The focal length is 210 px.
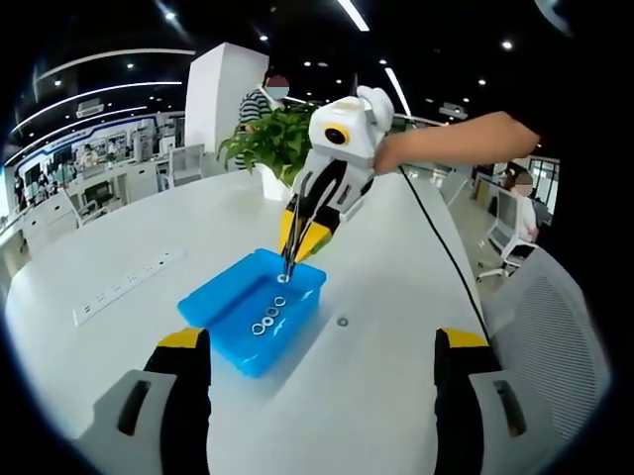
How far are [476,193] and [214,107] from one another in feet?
19.364

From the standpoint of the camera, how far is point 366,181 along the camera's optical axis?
220 millimetres

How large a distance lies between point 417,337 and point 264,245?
339 mm

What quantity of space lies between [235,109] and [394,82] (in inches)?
140.72

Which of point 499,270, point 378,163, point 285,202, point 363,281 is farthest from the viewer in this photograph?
point 499,270

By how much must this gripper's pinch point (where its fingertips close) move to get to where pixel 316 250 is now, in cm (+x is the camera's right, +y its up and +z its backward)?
(-0.9, 4.5, -10.5)

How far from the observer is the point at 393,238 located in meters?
0.519

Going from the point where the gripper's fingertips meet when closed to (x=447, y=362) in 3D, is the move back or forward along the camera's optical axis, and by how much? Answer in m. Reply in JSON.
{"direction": "back", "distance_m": 0.052}

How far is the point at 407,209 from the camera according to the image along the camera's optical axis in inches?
29.99

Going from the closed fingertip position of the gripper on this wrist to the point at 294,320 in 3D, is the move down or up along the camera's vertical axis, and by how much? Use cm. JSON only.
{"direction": "down", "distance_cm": 3.8}

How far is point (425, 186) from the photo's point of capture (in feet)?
4.318

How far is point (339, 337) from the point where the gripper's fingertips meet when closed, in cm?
15.1

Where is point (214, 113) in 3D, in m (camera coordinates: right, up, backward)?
(-1.542, 1.805, -2.341)

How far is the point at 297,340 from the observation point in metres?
0.238

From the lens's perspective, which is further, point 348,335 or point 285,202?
point 285,202

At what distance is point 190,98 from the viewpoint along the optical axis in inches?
95.45

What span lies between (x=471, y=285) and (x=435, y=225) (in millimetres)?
331

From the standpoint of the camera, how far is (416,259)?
43.4 cm

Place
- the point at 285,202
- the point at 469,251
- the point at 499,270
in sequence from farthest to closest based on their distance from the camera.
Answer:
the point at 469,251
the point at 499,270
the point at 285,202

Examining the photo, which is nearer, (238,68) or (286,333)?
(286,333)

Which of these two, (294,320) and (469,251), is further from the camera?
(469,251)

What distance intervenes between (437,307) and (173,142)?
12.095ft

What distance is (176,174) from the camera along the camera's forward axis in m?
1.887

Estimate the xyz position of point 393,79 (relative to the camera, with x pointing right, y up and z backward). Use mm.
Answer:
(1637, 3588, -3519)

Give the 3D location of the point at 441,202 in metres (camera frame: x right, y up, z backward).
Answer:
(0.631, 0.189, -0.963)

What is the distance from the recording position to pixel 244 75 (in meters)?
2.404

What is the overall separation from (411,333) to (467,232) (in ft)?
10.757
